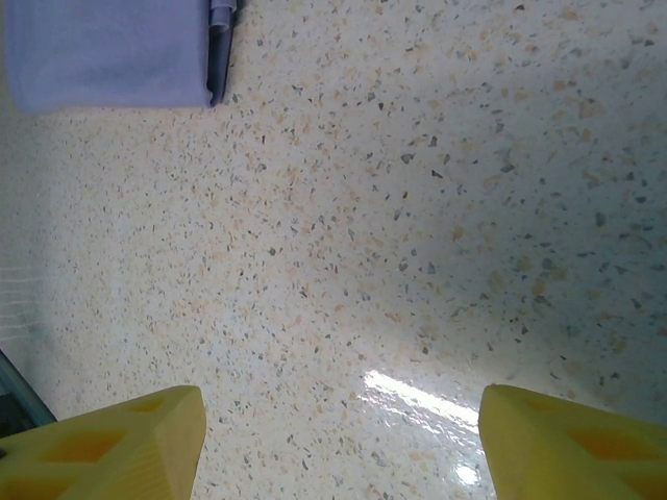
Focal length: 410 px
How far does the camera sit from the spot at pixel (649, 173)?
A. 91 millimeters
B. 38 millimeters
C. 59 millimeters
A.

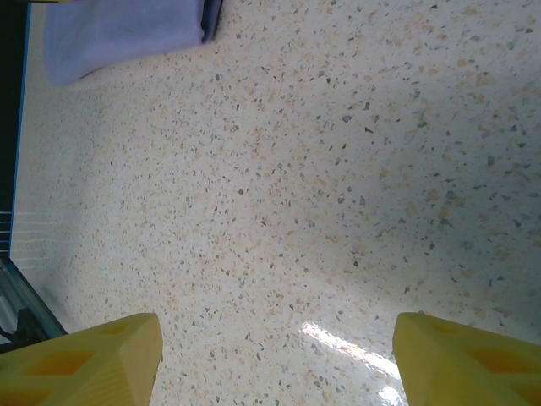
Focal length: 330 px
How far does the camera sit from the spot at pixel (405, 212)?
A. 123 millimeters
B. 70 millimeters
A.

